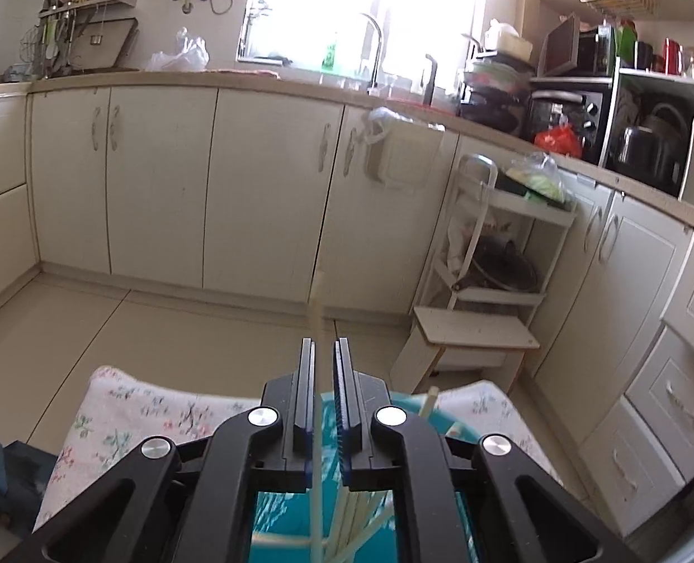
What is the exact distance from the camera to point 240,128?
2.946 ft

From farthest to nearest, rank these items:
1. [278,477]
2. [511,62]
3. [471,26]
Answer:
1. [471,26]
2. [511,62]
3. [278,477]

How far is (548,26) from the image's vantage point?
1.170m

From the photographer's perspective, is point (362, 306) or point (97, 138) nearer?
point (97, 138)

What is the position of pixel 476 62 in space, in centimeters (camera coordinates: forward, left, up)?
(112.7, -55.3, 88.0)

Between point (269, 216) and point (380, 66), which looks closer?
point (269, 216)

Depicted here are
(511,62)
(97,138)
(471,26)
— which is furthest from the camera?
(471,26)

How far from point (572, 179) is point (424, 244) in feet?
1.872

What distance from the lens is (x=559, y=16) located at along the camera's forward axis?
44.61 inches

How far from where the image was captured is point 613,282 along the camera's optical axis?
2.469 feet

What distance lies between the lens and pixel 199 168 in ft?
3.067

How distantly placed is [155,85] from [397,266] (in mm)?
988

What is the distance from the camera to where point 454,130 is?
3.178 ft

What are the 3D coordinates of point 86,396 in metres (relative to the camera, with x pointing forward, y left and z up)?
(0.266, 0.264, -0.125)

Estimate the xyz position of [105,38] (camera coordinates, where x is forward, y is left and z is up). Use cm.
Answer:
(94.5, 105.0, 107.2)

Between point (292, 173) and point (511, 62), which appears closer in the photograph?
point (292, 173)

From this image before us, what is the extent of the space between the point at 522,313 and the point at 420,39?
1.278 m

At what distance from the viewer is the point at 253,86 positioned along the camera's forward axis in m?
0.844

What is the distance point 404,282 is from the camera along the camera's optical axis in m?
1.210

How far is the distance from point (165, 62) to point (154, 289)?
0.817 m

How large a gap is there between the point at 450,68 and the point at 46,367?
6.547ft

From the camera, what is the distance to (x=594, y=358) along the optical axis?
0.789m

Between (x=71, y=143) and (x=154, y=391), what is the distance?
1.044 meters
